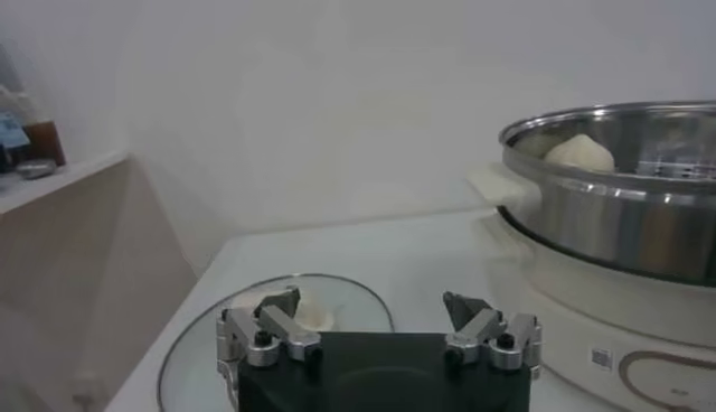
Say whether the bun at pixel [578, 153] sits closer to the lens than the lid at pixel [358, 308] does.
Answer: Yes
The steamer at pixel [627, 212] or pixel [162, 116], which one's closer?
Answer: The steamer at pixel [627, 212], by the look of it.
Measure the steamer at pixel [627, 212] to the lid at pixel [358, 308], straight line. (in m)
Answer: 0.347 meters
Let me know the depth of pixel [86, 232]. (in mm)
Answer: It's 820 millimeters away.
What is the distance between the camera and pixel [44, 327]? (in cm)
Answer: Pixel [44, 327] sits about 93.4 centimeters away.
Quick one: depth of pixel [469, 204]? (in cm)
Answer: Roughly 73.9 centimeters.
